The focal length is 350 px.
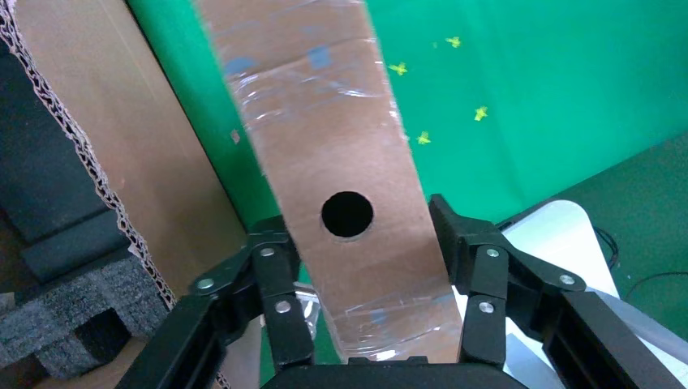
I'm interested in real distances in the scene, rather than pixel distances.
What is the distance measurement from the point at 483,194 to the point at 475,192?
1.1cm

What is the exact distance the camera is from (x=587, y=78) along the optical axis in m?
0.383

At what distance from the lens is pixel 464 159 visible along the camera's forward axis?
1.247ft

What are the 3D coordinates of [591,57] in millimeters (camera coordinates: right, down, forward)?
(266, -153, 378)

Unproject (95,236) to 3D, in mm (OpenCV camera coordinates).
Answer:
(-274, 41, 384)

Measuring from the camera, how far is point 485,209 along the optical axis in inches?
15.63

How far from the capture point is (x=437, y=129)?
1.208 ft

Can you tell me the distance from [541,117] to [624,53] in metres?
0.115

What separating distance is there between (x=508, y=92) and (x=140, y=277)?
41.4 centimetres

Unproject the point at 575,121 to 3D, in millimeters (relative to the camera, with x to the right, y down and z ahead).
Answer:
(258, -87, 391)

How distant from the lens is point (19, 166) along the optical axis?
0.361 m

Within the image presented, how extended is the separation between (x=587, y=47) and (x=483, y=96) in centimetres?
12.8

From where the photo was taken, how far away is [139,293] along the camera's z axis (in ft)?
1.097

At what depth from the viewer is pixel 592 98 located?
1.276 ft

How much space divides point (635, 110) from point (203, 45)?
18.77 inches

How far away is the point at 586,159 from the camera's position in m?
0.405

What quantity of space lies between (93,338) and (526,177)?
0.476m

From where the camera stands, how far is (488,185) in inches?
15.40
